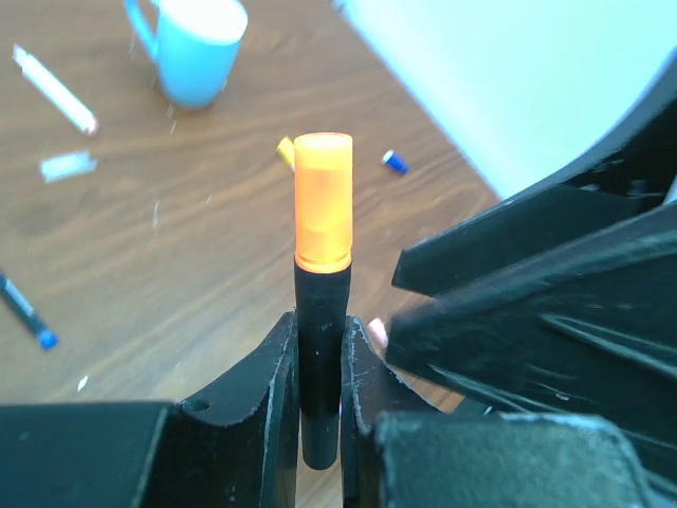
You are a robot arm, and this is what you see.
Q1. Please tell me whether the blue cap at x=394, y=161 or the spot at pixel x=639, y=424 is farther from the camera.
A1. blue cap at x=394, y=161

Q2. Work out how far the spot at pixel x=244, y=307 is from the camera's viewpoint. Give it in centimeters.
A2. 39.1

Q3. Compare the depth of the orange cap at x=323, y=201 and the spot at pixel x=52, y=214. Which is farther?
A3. spot at pixel x=52, y=214

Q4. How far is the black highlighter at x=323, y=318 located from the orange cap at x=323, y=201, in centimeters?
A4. 3.3

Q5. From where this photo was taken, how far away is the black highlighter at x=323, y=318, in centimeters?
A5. 11.5

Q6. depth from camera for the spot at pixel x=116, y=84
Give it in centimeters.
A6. 44.6

